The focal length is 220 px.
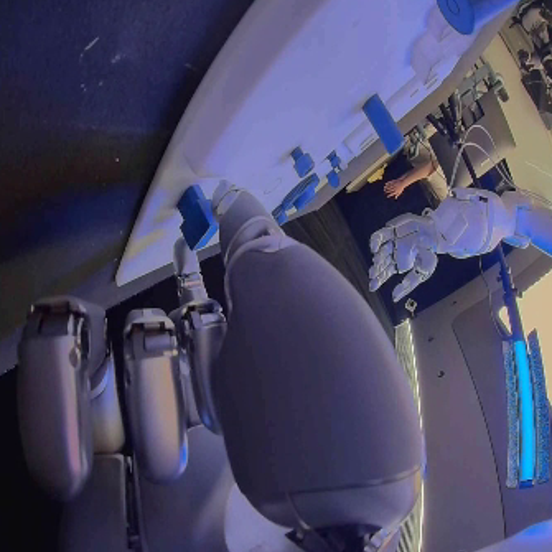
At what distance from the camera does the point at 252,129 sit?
0.276ft

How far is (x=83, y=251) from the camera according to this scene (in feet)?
0.285

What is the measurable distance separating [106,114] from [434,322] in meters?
2.653

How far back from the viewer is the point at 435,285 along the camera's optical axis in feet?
7.159

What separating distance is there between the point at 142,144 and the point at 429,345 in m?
2.438

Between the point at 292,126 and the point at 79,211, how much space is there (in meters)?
0.106

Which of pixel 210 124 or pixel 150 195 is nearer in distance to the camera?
pixel 210 124

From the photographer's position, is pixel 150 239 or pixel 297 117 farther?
pixel 150 239

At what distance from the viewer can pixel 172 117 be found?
72 mm

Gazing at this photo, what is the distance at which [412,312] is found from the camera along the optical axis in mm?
2371

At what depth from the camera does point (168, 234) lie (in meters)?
0.144

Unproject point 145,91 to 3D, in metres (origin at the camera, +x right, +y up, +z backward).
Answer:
(-0.040, 0.049, -0.054)

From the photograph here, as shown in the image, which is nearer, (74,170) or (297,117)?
(74,170)

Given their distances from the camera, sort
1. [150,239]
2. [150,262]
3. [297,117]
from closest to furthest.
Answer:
1. [297,117]
2. [150,239]
3. [150,262]

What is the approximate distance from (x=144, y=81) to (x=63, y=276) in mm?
96

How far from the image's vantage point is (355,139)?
0.236 meters

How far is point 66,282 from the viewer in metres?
0.092

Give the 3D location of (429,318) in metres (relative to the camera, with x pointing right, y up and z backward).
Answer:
(1.686, -0.351, -2.121)

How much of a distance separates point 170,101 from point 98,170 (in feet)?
0.113

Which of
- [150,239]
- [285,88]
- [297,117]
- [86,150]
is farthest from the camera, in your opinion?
[150,239]

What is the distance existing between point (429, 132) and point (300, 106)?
1.480 meters

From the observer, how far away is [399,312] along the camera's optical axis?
2.462 m

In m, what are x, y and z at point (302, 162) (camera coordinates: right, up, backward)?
(0.017, 0.056, -0.130)
